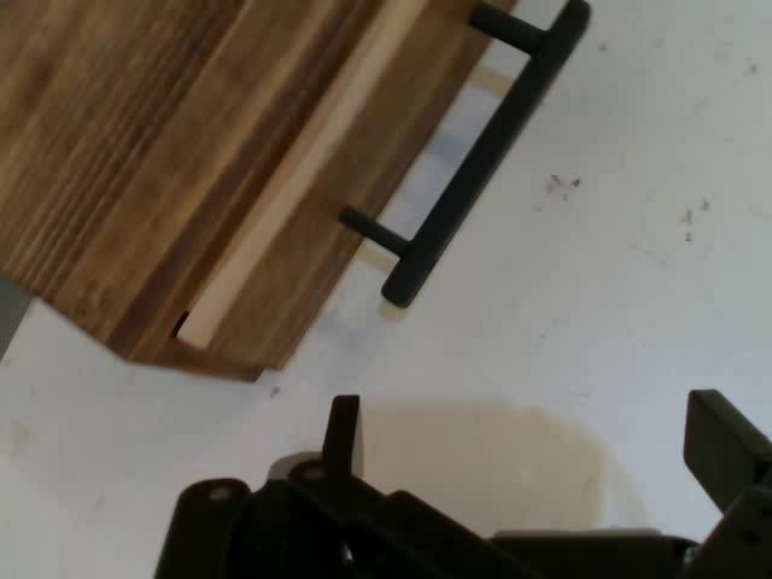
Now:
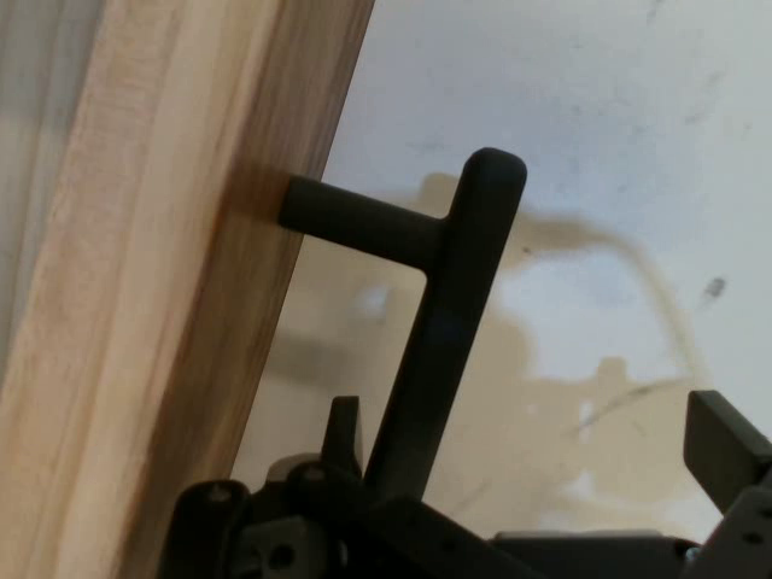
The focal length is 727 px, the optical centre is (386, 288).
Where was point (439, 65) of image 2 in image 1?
out of view
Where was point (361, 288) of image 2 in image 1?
out of view
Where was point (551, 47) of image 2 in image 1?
out of view
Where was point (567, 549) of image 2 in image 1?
on the gripper
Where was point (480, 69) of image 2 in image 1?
out of view
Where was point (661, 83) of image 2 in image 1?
out of view
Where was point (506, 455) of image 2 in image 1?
out of view
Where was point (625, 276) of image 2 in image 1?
out of view
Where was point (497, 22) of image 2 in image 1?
out of view
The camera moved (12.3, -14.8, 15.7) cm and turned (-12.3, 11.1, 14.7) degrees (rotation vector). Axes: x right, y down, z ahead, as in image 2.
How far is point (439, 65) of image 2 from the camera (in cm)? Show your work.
Same point in image 1: out of view, so can't triangulate
Depth by eye ≈ 24.4 cm
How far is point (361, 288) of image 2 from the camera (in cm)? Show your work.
Same point in image 1: out of view, so can't triangulate
Depth by eye ≈ 24.9 cm
